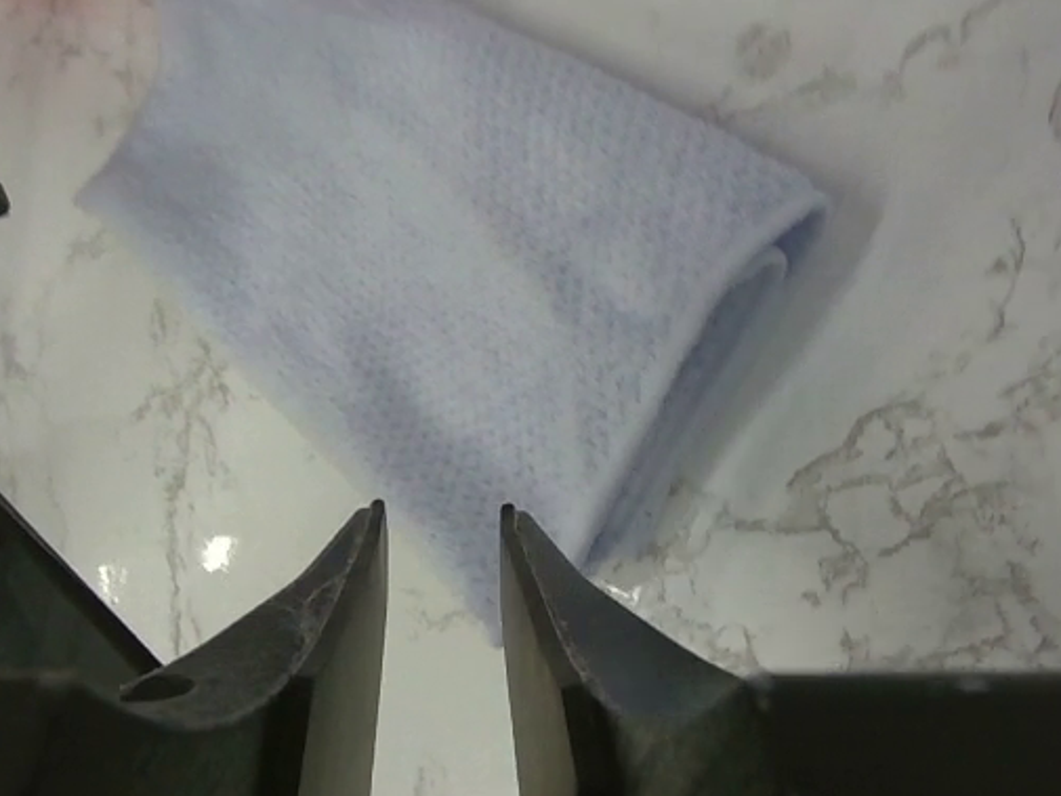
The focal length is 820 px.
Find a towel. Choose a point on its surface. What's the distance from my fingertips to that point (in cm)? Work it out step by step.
Where the fingertips would meet: at (441, 528), depth: about 14.9 cm
Towel: at (482, 263), depth: about 22.4 cm
Forward = object depth - fingertip depth = 22.4 - 14.9 = 7.5 cm
Right of the fingertips: about 1.0 cm
Down from the fingertips: about -6.2 cm
Straight-line distance = sqrt(forward^2 + right^2 + down^2) = sqrt(7.5^2 + 1.0^2 + (-6.2)^2) = 9.8 cm
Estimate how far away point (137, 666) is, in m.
0.36
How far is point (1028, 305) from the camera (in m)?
0.16
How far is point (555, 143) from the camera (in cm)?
20.7
